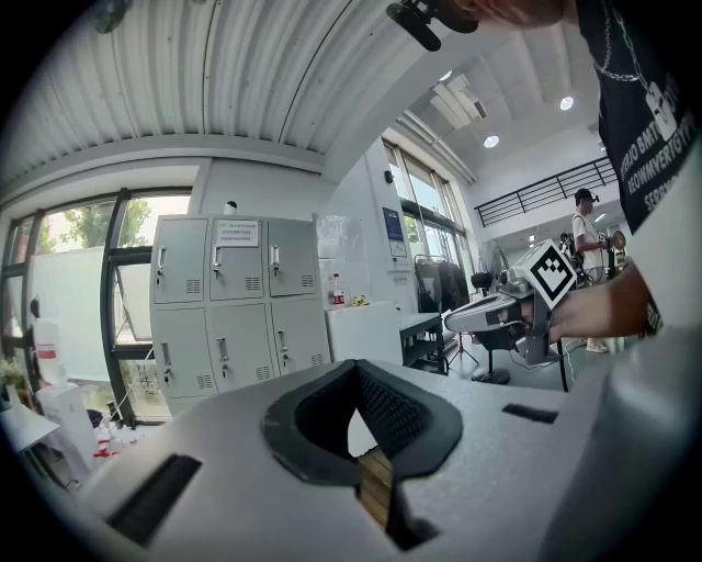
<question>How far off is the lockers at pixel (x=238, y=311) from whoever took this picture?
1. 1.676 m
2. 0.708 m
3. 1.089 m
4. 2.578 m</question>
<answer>2</answer>
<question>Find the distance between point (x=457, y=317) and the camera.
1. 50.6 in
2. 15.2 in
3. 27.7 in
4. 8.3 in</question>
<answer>4</answer>
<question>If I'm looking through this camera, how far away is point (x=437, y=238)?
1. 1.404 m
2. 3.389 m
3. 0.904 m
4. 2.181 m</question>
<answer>2</answer>
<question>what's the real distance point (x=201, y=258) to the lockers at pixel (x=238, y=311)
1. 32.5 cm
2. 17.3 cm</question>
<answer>1</answer>
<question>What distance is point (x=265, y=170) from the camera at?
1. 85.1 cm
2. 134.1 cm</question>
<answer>2</answer>
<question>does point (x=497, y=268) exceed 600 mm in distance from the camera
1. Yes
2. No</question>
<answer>1</answer>
